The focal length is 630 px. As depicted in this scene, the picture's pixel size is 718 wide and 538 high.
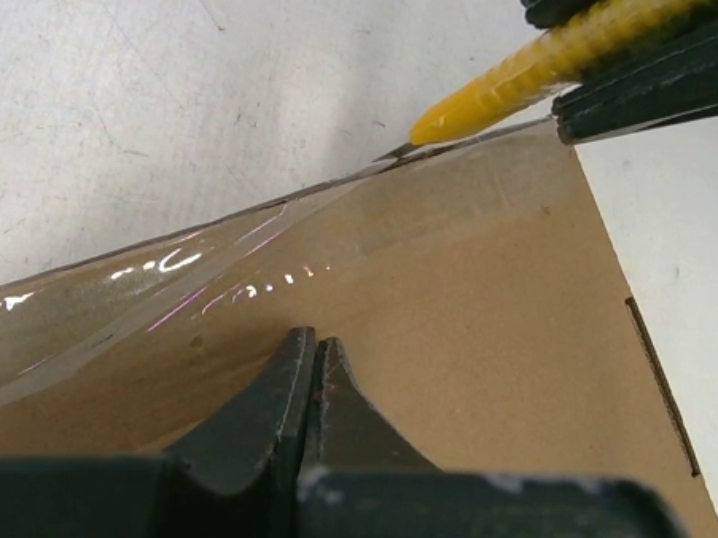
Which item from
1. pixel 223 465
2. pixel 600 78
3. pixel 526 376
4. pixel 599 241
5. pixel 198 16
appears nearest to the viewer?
pixel 223 465

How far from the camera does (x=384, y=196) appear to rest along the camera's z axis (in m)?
0.228

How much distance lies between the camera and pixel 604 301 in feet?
0.876

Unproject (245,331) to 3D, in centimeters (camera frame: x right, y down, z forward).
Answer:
(-3.6, 2.0, 20.0)

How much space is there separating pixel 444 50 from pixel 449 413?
0.149 meters

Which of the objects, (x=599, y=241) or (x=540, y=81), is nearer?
(x=540, y=81)

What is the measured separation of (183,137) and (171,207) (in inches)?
0.99

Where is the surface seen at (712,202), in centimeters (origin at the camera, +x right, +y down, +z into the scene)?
(17.9, -3.3, 32.2)

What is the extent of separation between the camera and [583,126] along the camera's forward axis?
129 mm

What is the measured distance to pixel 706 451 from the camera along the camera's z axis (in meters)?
0.290

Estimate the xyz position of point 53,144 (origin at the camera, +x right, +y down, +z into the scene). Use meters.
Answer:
(-0.096, -0.039, 0.192)

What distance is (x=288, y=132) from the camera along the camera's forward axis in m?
0.227

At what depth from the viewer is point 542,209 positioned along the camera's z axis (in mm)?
258

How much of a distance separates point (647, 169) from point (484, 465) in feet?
0.562

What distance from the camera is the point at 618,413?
261 mm

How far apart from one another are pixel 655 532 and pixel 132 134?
20.1 centimetres

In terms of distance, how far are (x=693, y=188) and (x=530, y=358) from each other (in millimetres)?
146

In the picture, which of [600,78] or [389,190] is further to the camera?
[389,190]

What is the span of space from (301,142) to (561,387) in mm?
138

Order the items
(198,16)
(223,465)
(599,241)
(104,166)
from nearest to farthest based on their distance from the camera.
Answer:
(223,465), (104,166), (198,16), (599,241)

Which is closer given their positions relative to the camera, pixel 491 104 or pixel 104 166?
pixel 491 104

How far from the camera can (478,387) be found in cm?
22.9

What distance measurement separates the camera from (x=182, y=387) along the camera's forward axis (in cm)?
18.9
